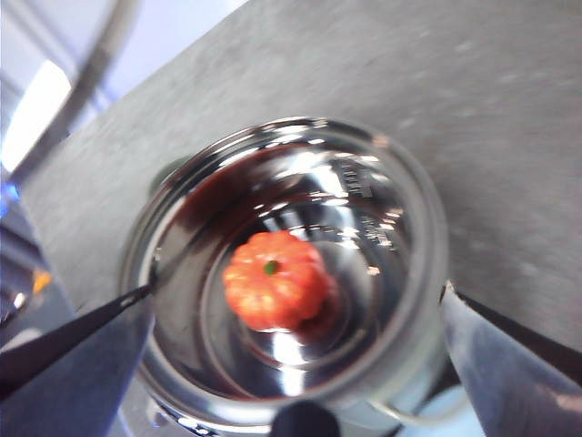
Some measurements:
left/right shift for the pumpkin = Left: 1.9 centimetres.
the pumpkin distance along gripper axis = 15.0 centimetres.
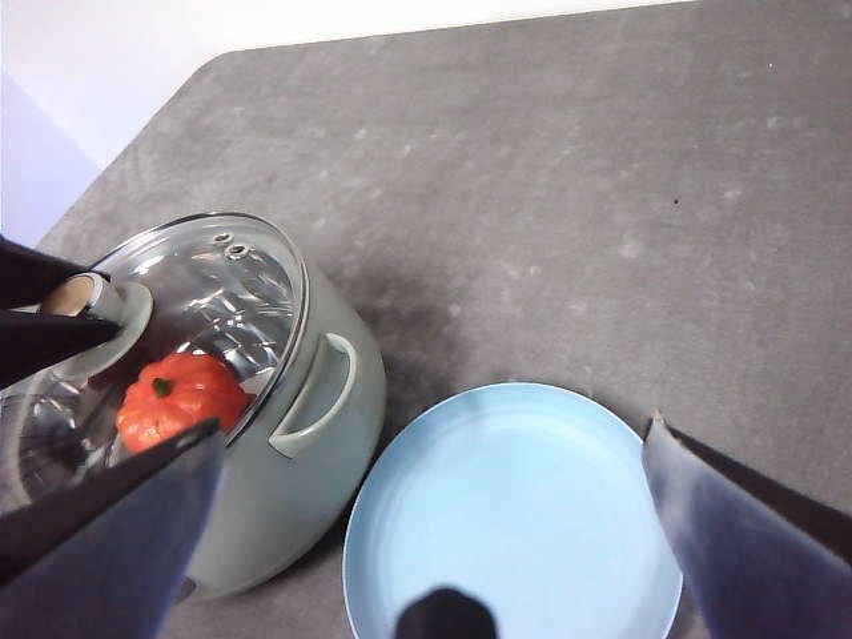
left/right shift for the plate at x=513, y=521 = Right: 4.8 centimetres.
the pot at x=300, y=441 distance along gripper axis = 16.2 centimetres.
